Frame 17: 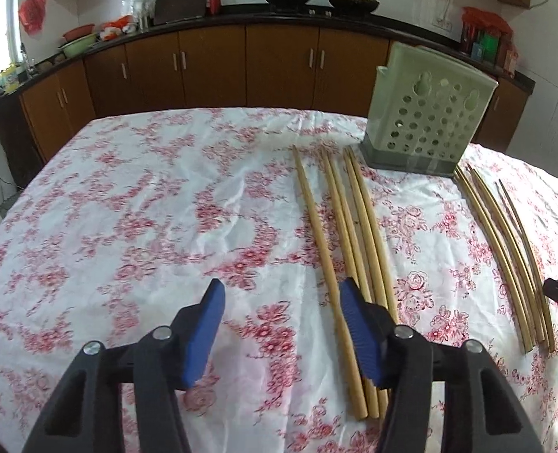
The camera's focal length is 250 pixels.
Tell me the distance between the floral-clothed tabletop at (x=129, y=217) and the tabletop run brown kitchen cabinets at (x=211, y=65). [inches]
51.7 inches
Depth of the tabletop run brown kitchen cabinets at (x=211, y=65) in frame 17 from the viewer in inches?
45.4 inches
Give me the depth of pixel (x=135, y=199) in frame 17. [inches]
8.6 inches
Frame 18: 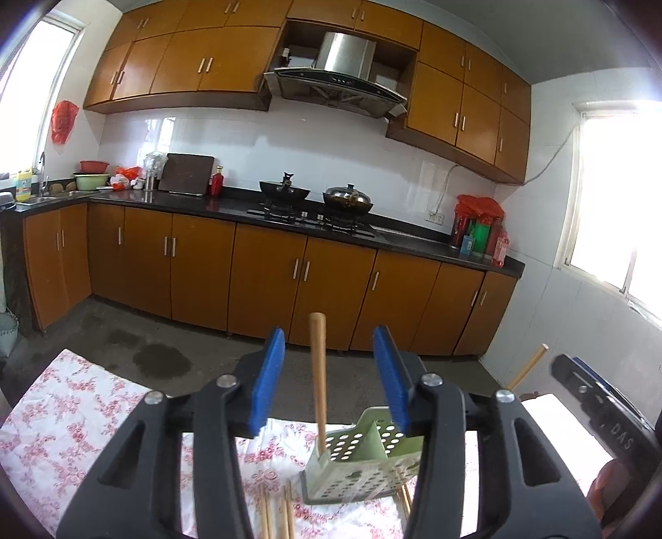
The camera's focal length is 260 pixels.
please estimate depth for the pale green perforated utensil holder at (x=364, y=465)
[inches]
6.7 inches
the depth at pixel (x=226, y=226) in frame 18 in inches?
48.0 inches
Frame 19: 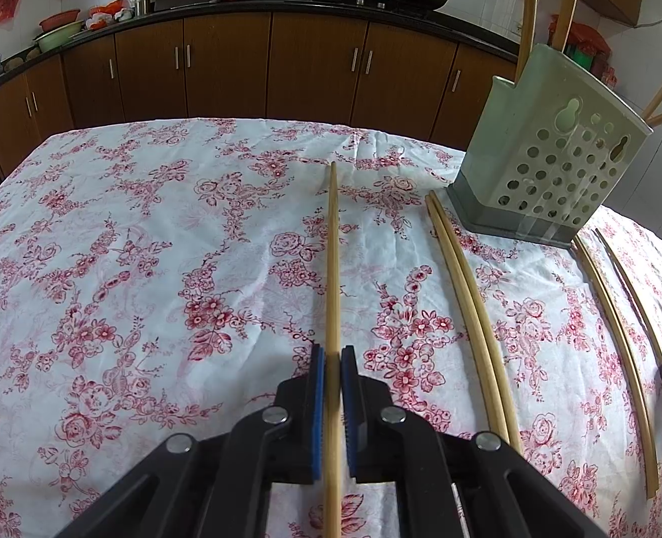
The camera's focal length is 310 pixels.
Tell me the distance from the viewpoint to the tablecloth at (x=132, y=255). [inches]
5.9 inches
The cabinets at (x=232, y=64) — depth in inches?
40.9 inches
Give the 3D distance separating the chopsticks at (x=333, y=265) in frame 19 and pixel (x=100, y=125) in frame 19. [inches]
68.7 inches
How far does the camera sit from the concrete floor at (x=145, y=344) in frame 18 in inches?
44.8 inches
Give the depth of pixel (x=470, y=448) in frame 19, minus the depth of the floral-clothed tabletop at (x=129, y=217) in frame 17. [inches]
-5.6 inches
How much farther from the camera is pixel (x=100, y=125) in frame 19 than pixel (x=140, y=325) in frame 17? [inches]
40.0 inches
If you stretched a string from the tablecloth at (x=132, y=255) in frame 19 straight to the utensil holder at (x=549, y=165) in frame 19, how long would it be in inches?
10.5 inches
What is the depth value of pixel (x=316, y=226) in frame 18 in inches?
52.6 inches
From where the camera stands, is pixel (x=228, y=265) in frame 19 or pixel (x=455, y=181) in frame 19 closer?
Pixel (x=228, y=265) in frame 19
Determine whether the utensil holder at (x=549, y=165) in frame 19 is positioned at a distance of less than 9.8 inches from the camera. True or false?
True
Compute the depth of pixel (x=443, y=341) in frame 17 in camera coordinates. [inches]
5.4 inches
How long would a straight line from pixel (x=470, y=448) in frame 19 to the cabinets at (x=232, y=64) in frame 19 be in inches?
55.2 inches
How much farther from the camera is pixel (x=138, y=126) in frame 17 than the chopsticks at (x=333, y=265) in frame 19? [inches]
6.5 inches
